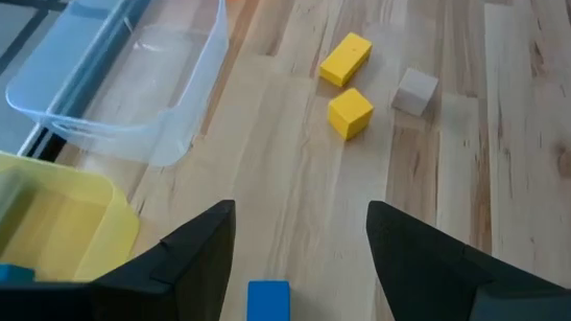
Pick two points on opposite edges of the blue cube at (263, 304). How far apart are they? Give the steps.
Physical span ≈ 3.1 cm
Edges: (246, 304), (290, 304)
Span in the image = 290 - 246 = 44 px
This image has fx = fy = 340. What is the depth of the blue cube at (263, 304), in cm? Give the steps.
Distance = focal length × physical span / span in the image = 340 × 3.1 / 44 = 24.0 cm
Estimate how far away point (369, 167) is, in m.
0.312
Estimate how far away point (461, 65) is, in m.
0.360
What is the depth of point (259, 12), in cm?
41.7
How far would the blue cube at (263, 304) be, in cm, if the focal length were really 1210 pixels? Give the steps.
Distance = focal length × physical span / span in the image = 1210 × 3.1 / 44 = 85.2 cm
